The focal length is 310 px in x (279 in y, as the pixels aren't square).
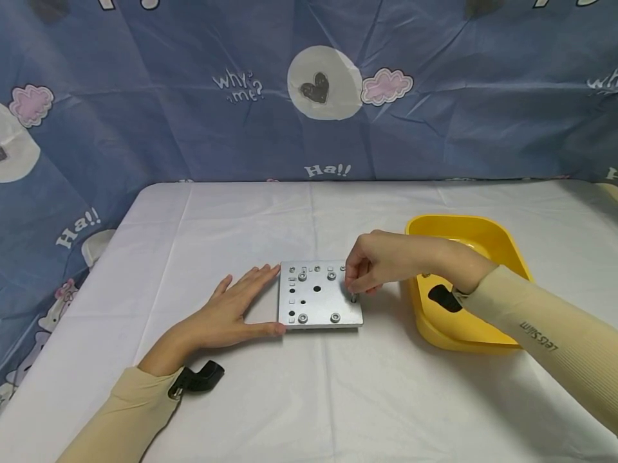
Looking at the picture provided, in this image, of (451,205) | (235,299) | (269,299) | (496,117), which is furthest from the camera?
(451,205)

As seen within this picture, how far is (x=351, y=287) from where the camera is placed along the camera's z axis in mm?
429

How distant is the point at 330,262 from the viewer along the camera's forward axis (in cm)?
50.0

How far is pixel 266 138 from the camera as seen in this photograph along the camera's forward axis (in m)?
0.595

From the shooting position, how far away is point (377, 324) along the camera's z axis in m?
0.464

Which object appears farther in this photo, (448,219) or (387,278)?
(448,219)

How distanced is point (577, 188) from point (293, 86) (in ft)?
2.072

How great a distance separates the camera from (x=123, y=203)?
2.186ft

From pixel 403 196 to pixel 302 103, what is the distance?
30.3 cm

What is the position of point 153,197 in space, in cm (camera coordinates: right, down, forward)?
(-34.1, -8.4, 66.8)

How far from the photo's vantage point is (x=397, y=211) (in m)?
0.627

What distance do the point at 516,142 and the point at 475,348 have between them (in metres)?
0.423

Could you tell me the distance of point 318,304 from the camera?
446mm

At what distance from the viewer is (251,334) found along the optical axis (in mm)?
414

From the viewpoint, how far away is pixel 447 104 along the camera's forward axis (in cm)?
53.7

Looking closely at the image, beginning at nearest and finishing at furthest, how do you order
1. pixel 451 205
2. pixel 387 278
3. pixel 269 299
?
pixel 387 278 < pixel 269 299 < pixel 451 205

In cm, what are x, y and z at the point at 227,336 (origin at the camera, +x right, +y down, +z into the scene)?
(-10.7, 15.3, 40.1)

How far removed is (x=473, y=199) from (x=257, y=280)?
0.480 metres

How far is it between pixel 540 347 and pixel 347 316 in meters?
0.213

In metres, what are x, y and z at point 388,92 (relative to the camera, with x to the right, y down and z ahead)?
(0.127, -0.250, 0.501)

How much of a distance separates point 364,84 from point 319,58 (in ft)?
0.266

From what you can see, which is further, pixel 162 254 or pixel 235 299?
pixel 162 254

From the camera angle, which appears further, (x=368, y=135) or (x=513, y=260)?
(x=368, y=135)
